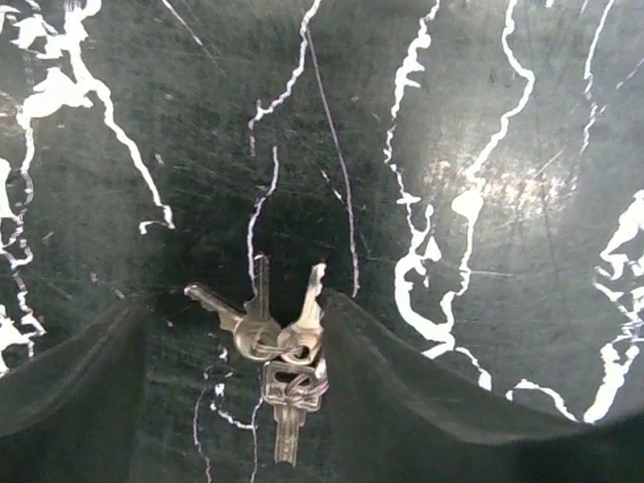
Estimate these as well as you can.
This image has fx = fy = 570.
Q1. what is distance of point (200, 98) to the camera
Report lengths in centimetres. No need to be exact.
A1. 14 cm or so.

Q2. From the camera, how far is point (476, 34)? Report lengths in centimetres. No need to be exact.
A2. Somewhere near 14 cm.

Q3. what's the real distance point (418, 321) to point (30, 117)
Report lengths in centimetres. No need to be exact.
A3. Somewhere around 12 cm.

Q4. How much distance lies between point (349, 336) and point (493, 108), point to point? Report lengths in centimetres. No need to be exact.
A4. roughly 6 cm

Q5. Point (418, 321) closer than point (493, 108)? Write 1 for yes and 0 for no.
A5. 0

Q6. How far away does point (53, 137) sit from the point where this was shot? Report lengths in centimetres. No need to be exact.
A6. It's 15 cm away.

